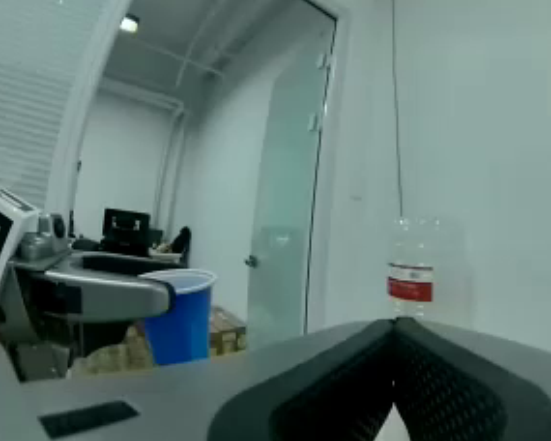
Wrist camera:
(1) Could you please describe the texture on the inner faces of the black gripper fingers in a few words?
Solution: A bumpy, textured grid pattern
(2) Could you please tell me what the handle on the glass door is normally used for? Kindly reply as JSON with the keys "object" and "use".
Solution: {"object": "door handle", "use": "opening and closing the door"}
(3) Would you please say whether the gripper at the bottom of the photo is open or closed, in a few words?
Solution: Closed, with the fingertips touching
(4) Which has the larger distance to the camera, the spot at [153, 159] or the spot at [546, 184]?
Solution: The spot at [153, 159]
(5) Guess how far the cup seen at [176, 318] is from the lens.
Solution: 9.7in
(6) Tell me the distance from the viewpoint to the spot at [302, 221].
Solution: 55.0in
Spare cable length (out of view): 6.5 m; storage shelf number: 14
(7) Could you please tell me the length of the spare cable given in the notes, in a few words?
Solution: 6.5 m
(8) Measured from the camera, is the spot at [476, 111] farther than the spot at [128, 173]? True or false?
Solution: False
